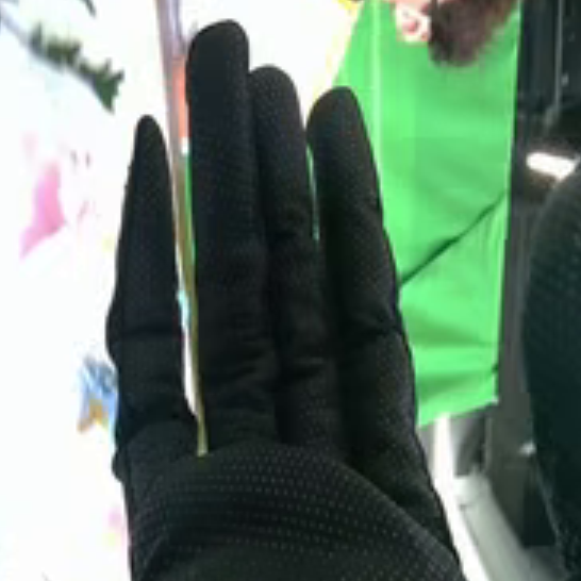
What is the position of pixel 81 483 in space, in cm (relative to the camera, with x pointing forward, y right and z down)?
(20.8, -12.4, 6.4)

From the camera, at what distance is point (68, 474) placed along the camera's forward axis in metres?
0.198

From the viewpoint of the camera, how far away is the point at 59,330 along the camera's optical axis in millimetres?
196

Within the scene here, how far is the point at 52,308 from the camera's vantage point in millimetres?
193

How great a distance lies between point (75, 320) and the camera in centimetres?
20.8

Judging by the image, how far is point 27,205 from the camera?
179 mm

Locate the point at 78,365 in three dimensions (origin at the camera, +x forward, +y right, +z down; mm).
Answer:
(210, -127, 25)

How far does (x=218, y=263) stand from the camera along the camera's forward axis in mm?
91

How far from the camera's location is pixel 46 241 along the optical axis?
190 mm

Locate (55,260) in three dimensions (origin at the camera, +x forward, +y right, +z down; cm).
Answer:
(19.6, -13.1, -1.0)

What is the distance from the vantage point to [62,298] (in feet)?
0.654

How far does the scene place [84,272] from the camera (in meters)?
0.219
